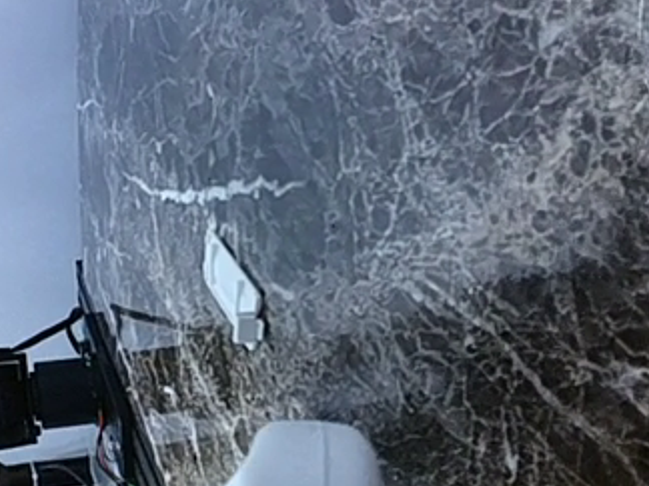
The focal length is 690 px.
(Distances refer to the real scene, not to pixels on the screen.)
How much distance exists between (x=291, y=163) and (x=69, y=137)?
1.880 ft

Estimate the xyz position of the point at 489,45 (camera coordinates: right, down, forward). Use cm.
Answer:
(3.0, -3.5, 11.8)

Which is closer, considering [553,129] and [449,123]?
[553,129]

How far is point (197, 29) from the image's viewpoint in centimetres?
27.0

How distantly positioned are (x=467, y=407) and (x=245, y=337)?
0.11 metres

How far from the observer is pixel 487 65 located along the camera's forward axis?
0.391 feet

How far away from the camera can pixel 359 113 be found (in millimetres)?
162

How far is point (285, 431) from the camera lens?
2.76 inches

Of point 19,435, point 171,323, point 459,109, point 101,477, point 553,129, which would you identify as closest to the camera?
point 553,129

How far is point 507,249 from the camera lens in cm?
12.0

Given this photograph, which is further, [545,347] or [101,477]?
[101,477]

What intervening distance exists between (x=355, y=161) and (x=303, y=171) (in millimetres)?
30

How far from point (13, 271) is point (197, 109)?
54.8 centimetres

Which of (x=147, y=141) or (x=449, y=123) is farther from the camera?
(x=147, y=141)

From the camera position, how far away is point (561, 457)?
0.361 ft

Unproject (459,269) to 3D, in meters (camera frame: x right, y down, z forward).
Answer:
(0.027, 0.005, 0.133)

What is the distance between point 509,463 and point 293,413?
0.336 ft

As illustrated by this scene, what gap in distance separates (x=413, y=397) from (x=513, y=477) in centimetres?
3.5

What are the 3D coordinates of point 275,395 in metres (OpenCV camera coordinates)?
(-0.016, 0.051, 0.228)

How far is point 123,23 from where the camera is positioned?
0.42 metres

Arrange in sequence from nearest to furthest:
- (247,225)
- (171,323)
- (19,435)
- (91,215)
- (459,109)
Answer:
(459,109) < (247,225) < (171,323) < (19,435) < (91,215)

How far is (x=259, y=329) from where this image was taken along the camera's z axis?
0.23 metres

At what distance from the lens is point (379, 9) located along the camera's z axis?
0.15 metres
